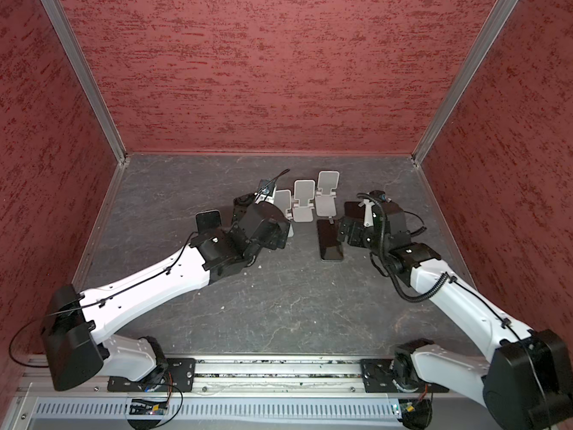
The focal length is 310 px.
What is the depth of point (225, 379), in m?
0.76
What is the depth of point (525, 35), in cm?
78.4
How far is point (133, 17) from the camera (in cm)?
85.8
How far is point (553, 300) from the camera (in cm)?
70.6
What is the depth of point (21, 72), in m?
0.74
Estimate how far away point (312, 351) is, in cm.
79.6
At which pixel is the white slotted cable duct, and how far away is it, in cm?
(86, 409), 71.6 cm
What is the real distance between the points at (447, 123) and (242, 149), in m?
0.75
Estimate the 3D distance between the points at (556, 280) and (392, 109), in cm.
65.6
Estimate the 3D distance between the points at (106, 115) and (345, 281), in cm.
97.0
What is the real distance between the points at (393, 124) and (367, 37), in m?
0.38
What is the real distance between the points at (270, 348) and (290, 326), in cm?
7.7
